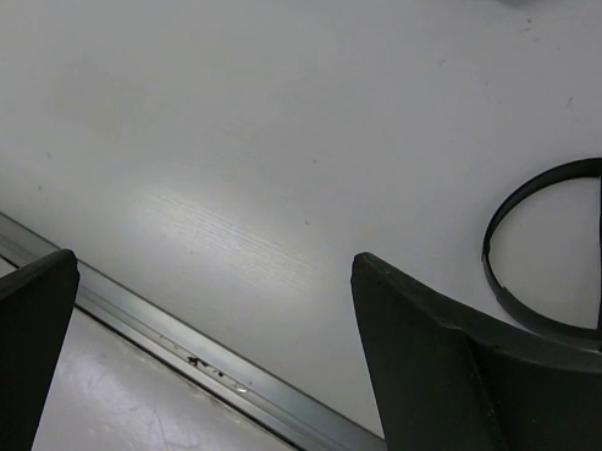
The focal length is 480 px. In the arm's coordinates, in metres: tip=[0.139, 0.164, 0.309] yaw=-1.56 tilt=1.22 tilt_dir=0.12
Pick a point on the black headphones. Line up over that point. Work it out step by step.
Black headphones: pixel (506, 298)
Spot straight below the gripper: (317, 330)
Error right in the image ≈ 0.149 m
Error up in the image ≈ 0.020 m
Image right, in the arm's axes = (cos(yaw), sin(yaw)) = (cos(-1.56), sin(-1.56)) = (0.011, -1.000)
Image up, in the arm's axes = (-sin(yaw), cos(yaw)) = (1.000, 0.011)
Move = error right × image right + error up × image up = 0.149 × (0.011, -1.000) + 0.020 × (1.000, 0.011) = (0.022, -0.149) m
New position = tip + move = (0.139, 0.164) + (0.022, -0.149) = (0.161, 0.015) m
Distance to move = √(0.022² + (-0.149)²) = 0.151 m
Lined up to begin with (within 0.02 m)? 0.151 ≥ 0.02, so no
